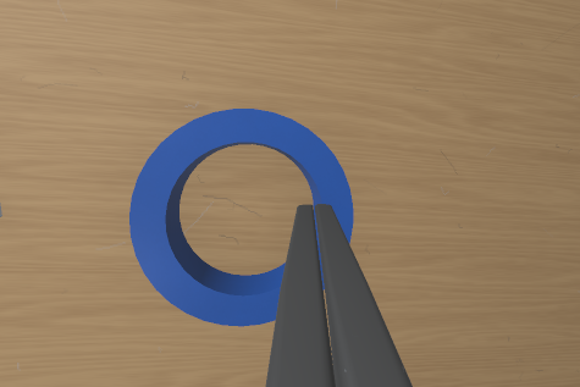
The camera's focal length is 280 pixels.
For alignment with the roll of tape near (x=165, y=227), is a left correction of the hand required?

yes

Give me the range from the camera to the roll of tape. [millimetres] Number only.

130

Please report the distance between the lens and point (x=491, y=48). [millimetres] Number only.

173

left or right of the jaws: point (x=557, y=210)

right

How much do the fingers need to go left or right to get in line with point (x=491, y=48)? [millimetres] Number only. Count right as positive.

115

Point (x=117, y=117) right of the gripper?

no

Along the approach axis only, how far from the fingertips to point (x=117, y=117)? [millimetres] Number only.

37

How far should I advance the hand so its fingertips are level with point (x=557, y=210)? [millimetres] Number only.

40

